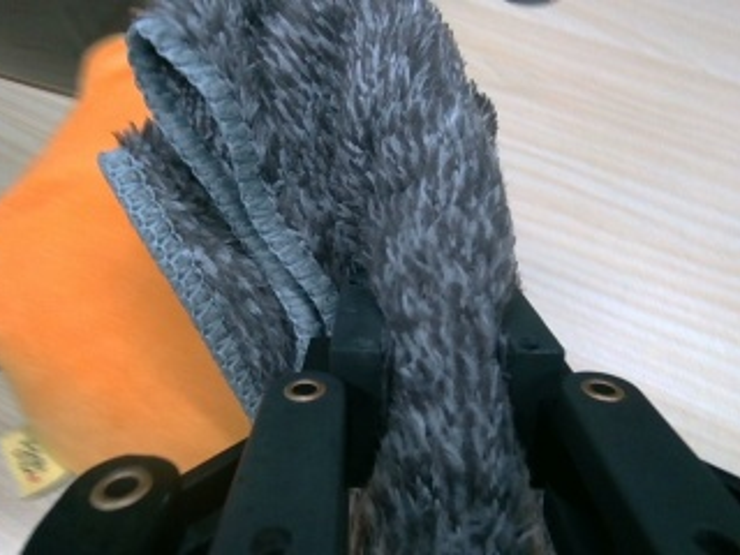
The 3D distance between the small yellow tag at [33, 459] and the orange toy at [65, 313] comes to 41 millimetres.
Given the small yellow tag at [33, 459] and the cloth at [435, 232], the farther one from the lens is the small yellow tag.
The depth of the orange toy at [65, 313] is 121 millimetres.
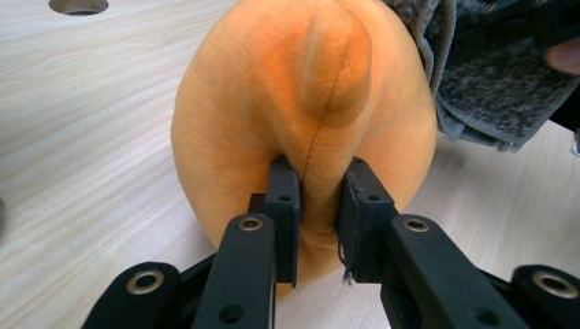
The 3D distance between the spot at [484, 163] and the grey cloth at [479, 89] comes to 103 millimetres.
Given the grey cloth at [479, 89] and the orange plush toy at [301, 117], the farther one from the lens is the grey cloth.
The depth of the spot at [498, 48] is 146 millimetres.
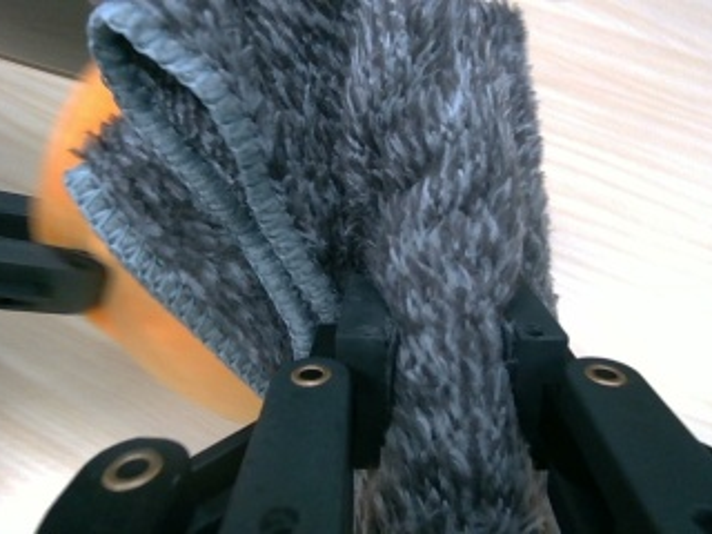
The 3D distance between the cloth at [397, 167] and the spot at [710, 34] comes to 314 millimetres.
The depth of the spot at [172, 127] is 91 millimetres.
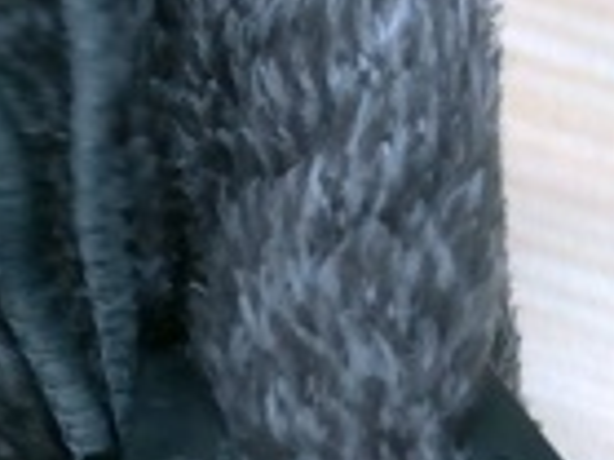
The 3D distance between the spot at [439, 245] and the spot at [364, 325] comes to 9 millimetres.
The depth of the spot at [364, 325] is 77 millimetres.
